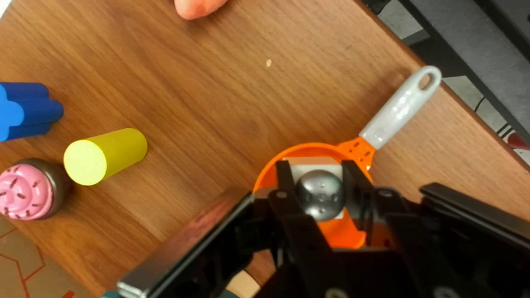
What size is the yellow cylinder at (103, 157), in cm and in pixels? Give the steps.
True size ≈ 6.2 cm
Edge pixels: (65, 167), (147, 146)
Size in the image = √((147 − 65)² + (167 − 146)²) = 85 px
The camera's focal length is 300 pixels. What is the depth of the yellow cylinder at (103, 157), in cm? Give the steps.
Depth = focal length × true size / size in the image = 300 × 6.2 / 85 = 21.9 cm
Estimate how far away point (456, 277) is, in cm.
7.4
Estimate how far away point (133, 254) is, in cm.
27.6
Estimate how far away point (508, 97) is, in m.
0.266
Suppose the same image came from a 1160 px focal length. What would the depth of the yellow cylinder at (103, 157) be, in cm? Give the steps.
Depth = focal length × true size / size in the image = 1160 × 6.2 / 85 = 84.6 cm
